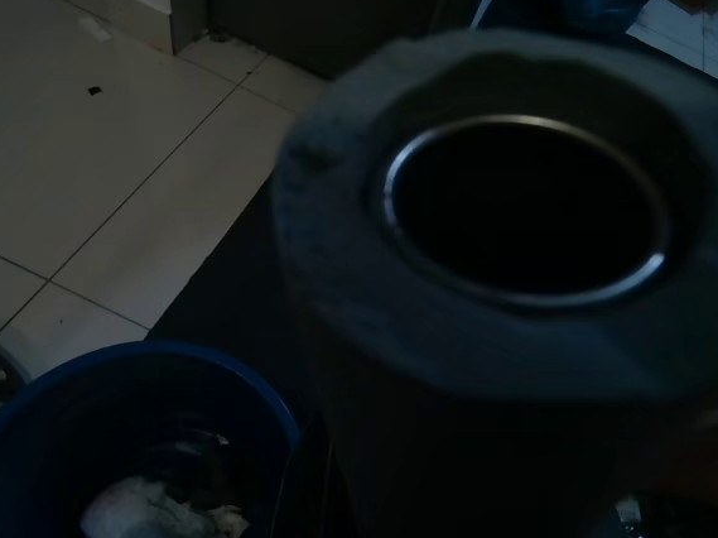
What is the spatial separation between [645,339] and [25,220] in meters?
0.994

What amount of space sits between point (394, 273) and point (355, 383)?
0.052 feet

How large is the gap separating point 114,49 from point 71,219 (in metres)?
0.424

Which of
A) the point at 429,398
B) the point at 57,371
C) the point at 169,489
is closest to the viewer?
the point at 429,398

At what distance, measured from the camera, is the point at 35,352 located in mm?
764

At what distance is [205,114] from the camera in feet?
3.432

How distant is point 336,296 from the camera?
2.65 inches

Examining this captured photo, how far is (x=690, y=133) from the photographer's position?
0.240 feet

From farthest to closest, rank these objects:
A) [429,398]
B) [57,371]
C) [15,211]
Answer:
[15,211] → [57,371] → [429,398]

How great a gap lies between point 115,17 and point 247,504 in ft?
3.287

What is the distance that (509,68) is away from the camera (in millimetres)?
79

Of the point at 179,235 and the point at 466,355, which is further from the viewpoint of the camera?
the point at 179,235

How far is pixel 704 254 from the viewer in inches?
2.74

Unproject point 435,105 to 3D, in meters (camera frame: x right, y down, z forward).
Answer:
(0.012, -0.025, 0.079)

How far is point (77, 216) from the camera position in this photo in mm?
882

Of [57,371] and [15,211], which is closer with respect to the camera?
[57,371]

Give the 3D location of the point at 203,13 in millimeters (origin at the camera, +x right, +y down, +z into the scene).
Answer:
(-335, -551, 1119)

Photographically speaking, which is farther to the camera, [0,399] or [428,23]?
[428,23]

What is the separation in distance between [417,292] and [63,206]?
3.184ft

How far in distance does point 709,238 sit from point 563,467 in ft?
0.126

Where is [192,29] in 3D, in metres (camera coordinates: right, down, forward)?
(-0.360, -0.516, 1.120)

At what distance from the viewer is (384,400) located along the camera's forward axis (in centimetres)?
6.8

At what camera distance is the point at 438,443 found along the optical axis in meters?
0.070
